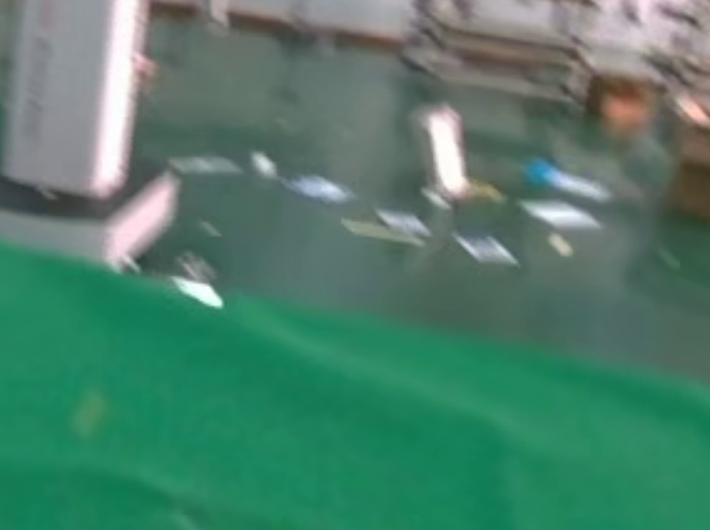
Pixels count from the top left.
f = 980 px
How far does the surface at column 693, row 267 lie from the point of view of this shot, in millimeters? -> 3996 millimeters
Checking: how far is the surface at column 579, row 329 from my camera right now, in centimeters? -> 316.9 centimeters
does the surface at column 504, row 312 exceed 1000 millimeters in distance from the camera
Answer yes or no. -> yes
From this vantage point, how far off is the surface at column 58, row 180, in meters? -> 2.534 meters
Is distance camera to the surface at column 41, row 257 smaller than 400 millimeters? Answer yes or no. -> no
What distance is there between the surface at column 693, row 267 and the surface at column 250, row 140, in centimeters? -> 195.1 centimeters
